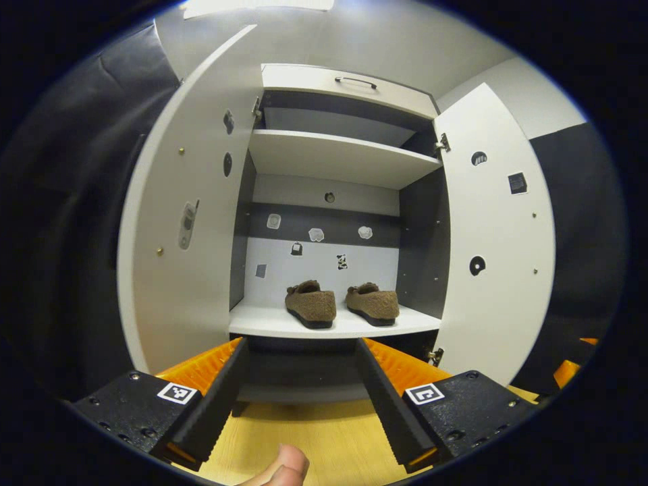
Point [420, 341] is farther from the camera than point [206, 175] by 252 mm.
Looking through the camera, point [486, 278] is about 307 mm away.
The camera is separated from point [389, 400] by 68 mm.
Seen from the camera, point [408, 391] lies at a depth of 67 mm.
The range from the camera to point [166, 356] is 119 mm.
The actual distance between point [420, 341] and point [408, 391] is close to 490 mm.
From the viewpoint of this photo, point [426, 159] is 467 mm away.
